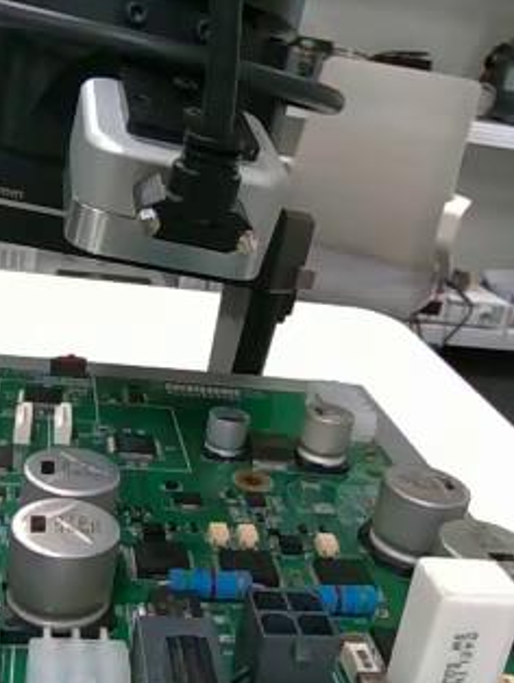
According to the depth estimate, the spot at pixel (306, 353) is 0.760 m from the camera.
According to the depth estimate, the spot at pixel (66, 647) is 0.120 m from the camera.
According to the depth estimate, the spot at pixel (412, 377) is 0.757 m from the camera.
